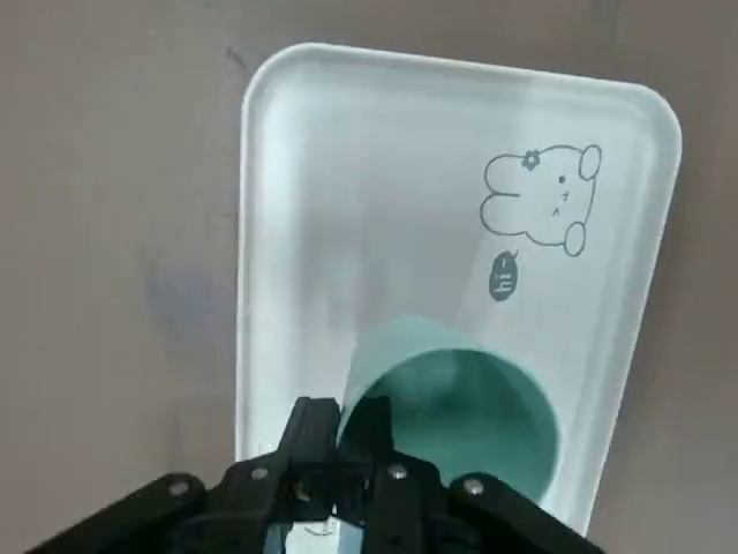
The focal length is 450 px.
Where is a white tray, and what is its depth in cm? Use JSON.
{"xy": [377, 155], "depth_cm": 22.3}
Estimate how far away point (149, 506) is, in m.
0.090
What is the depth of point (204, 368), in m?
0.244
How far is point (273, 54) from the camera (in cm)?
21.0
